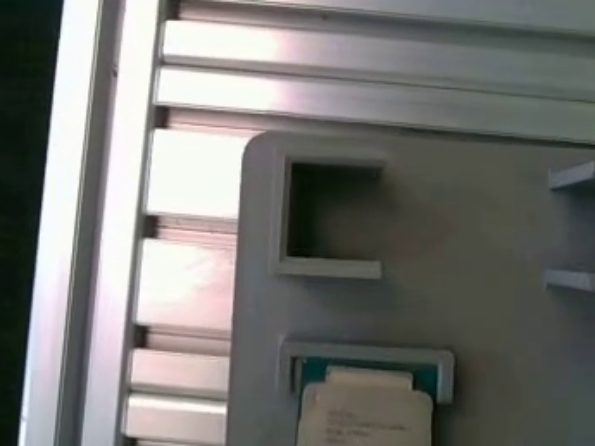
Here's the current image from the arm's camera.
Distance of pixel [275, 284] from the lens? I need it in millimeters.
About 240 millimeters.

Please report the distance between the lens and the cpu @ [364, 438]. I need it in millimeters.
Around 221 millimeters.

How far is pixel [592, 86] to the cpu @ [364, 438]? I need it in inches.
Looks like 5.8 inches.

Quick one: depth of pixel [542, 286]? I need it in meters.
It's about 0.236 meters away.

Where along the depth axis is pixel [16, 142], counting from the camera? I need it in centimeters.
Looks like 109.5 centimeters.

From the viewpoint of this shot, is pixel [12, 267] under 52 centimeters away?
no

